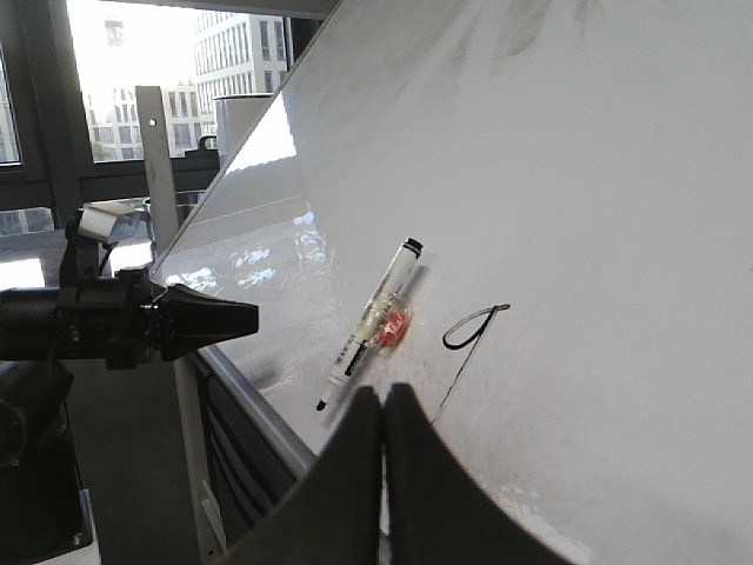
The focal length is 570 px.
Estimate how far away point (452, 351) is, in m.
0.361
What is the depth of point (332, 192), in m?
0.597
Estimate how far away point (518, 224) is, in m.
0.376
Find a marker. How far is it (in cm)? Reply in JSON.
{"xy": [351, 356], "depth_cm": 39.8}
